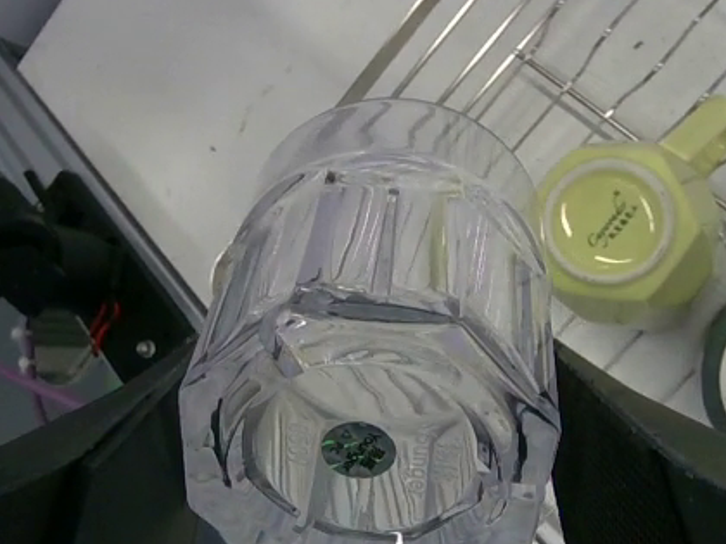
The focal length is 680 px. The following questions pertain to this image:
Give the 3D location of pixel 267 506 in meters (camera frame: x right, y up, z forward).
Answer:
(-0.016, -0.040, 0.118)

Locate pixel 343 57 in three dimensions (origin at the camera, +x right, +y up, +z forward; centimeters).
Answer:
(-1.4, 15.4, 48.3)

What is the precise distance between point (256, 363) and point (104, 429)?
0.075 feet

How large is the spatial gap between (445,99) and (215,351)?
1.206 feet

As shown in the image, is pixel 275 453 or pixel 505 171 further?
pixel 505 171

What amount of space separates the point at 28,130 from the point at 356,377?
617 millimetres

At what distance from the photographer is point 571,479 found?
0.122 meters

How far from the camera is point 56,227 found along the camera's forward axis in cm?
49.3

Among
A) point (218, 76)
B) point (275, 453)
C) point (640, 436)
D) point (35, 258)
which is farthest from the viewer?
point (218, 76)

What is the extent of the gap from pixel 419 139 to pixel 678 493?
8.3 cm

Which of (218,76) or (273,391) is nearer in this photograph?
(273,391)

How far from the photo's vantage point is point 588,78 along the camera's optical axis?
40.1cm

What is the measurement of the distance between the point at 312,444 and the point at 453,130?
0.237ft

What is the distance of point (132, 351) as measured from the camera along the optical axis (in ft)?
1.713

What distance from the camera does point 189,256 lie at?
52.5 cm

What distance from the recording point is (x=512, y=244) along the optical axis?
4.91 inches

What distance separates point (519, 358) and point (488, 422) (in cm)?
1.1

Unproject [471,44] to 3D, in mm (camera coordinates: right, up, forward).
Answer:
(71, 150, 439)

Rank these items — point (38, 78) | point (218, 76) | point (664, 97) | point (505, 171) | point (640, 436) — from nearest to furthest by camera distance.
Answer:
point (640, 436) → point (505, 171) → point (664, 97) → point (218, 76) → point (38, 78)

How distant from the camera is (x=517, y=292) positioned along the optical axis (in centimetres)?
11.7

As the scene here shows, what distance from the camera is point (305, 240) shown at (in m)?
0.112

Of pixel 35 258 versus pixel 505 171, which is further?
pixel 35 258

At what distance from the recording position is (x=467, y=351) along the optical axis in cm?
10.2
